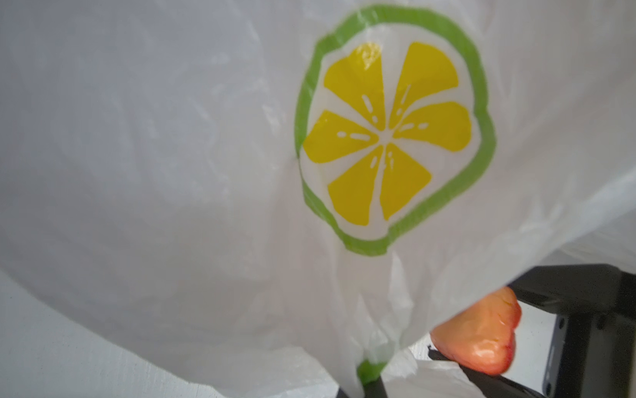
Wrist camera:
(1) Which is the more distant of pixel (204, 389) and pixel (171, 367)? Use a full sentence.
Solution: Of pixel (204, 389) and pixel (171, 367), the camera is farther from pixel (204, 389).
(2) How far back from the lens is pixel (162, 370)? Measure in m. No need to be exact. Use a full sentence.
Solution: From where the picture was taken, pixel (162, 370) is about 0.20 m away.
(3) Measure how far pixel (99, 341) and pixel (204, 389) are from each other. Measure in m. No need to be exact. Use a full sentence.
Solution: The estimated distance from pixel (204, 389) to pixel (99, 341) is 0.08 m.
